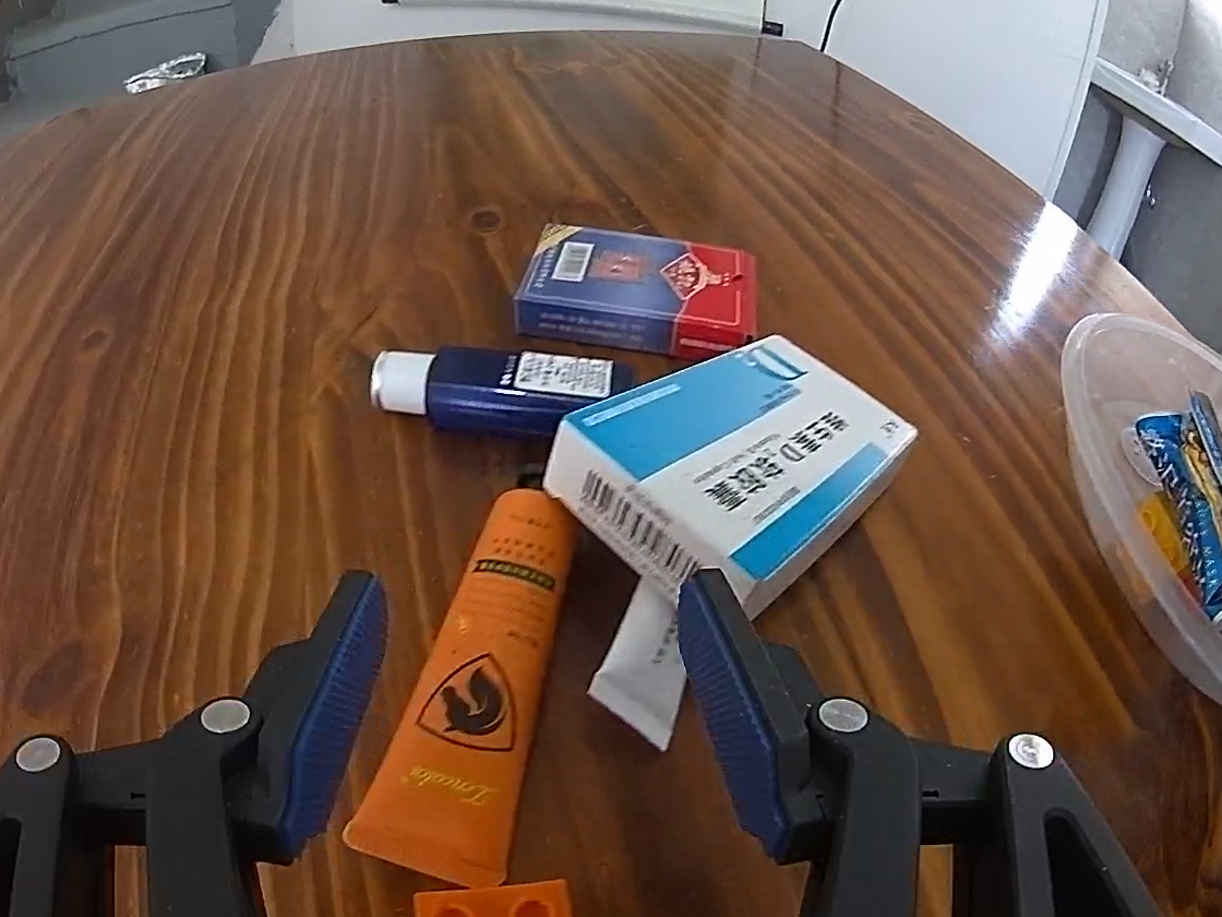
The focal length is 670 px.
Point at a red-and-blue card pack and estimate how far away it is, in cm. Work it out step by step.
Position in the image: (595, 286)
Edge pixels: (525, 276), (754, 309)
Span in pixels = sqrt((754 - 525)**2 + (309 - 276)**2) = 231 px
Physical span ~ 9.0 cm
Distance = focal length * physical span / span in pixels = 670 * 9.0 / 231 = 26.1 cm
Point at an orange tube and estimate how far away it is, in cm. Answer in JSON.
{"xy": [443, 794], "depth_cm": 13.1}
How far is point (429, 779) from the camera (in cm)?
13.3
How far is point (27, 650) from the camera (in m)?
0.16
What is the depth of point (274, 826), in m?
0.06
